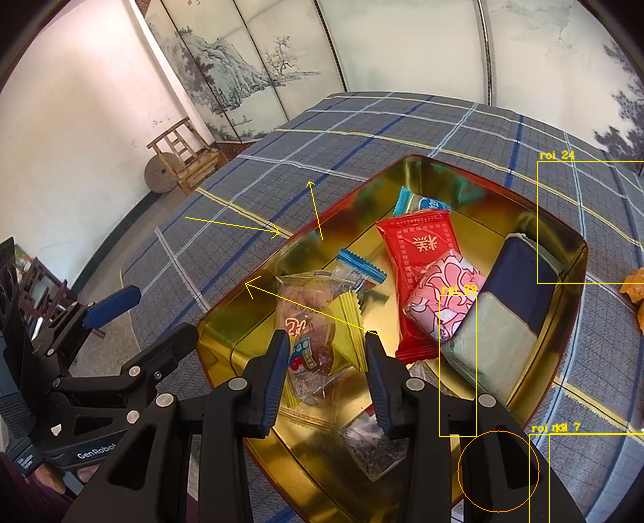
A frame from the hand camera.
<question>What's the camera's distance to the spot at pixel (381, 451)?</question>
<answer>97 mm or so.</answer>
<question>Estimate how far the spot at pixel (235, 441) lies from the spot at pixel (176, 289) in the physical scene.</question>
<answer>My estimate is 254 mm.</answer>
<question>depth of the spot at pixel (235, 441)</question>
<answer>It's about 53 mm away.</answer>
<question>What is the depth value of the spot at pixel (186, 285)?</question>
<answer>Estimated at 254 mm.</answer>
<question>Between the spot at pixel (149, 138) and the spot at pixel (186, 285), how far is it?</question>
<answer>Roughly 2901 mm in a straight line.</answer>
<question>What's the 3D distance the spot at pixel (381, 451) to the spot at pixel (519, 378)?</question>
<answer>approx 96 mm</answer>
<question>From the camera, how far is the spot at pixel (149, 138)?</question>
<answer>It's 1959 mm away.</answer>
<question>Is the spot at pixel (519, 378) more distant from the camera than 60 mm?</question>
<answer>Yes.</answer>
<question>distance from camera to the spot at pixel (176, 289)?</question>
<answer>It's 257 mm away.</answer>
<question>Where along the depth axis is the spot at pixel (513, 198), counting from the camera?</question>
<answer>I'd estimate 142 mm.</answer>
